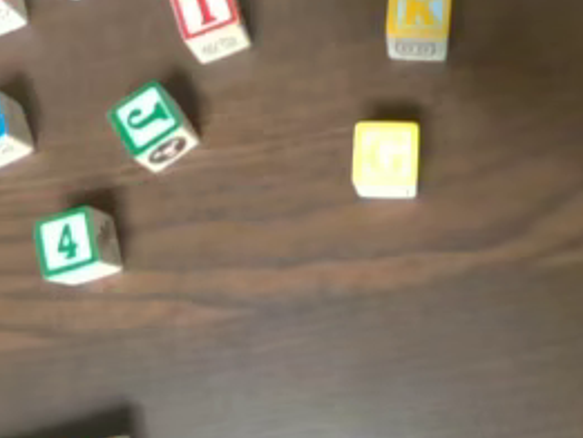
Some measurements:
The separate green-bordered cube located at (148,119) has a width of 0.03m.
